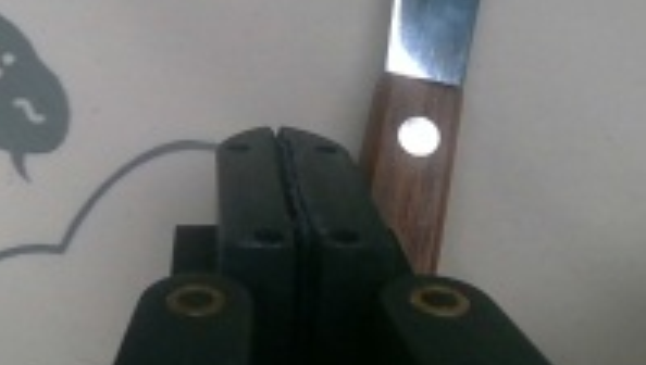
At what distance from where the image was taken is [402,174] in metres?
0.098

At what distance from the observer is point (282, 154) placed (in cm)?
9.4

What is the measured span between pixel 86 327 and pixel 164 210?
22 millimetres

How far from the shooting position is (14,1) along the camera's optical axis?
111 millimetres

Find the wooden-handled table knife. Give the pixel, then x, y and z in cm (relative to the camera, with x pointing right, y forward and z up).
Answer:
(415, 145), at (1.3, 10.3, 0.5)

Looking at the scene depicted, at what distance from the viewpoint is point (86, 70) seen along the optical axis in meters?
0.111

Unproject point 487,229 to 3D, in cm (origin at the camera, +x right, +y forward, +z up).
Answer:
(2.5, 11.5, -0.7)

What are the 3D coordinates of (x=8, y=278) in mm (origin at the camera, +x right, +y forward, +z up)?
(-49, 104, -15)

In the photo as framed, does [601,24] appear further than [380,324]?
Yes

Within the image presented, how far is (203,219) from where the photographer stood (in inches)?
4.28

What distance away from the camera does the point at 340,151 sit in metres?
0.095

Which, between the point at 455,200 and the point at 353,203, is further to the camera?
the point at 455,200

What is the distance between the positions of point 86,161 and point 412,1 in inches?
2.32

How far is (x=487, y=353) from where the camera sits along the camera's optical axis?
66 millimetres

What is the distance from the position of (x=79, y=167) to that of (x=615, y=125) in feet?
0.280

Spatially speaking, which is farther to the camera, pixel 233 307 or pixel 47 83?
pixel 47 83

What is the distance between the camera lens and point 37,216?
0.348ft
